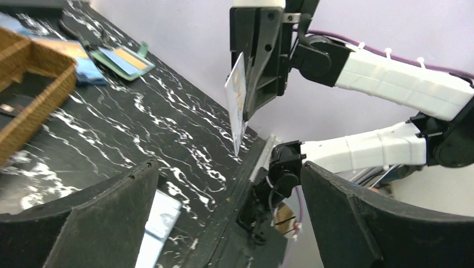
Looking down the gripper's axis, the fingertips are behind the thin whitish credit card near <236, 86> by 8.1 cm.
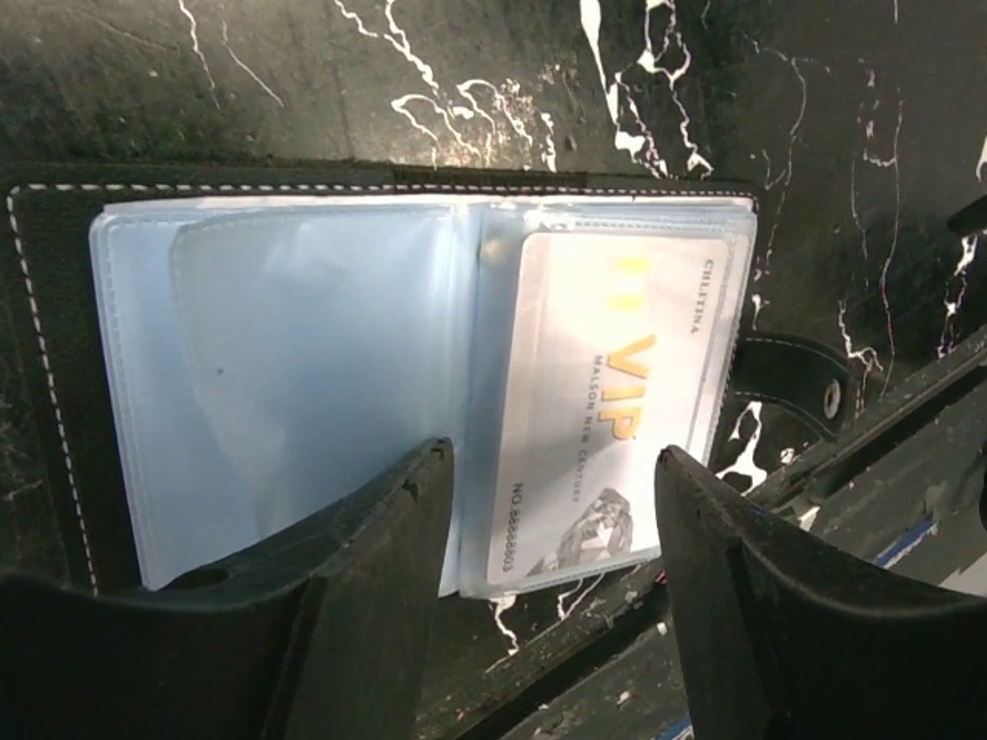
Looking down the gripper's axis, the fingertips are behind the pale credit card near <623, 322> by 2.4 cm.
